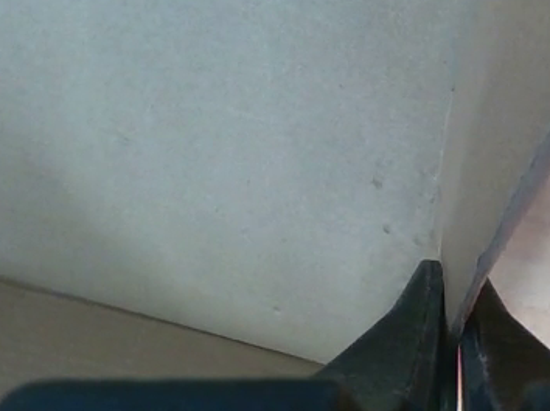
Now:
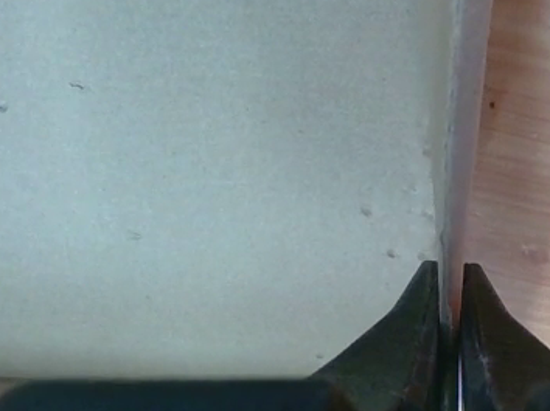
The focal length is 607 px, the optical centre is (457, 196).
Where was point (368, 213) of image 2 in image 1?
moved
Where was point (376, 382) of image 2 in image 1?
on the gripper
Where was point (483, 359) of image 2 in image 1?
on the gripper
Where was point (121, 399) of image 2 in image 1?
on the gripper
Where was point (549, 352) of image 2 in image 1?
on the gripper
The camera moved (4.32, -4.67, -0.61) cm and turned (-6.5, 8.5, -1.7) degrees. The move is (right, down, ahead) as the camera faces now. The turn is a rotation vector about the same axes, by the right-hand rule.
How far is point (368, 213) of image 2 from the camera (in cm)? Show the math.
Same point in image 1: it moved, so can't triangulate
Depth ≈ 16.7 cm
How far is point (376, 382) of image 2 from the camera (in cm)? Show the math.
Same point in image 1: it moves with the camera, so can't triangulate
Depth ≈ 7.8 cm
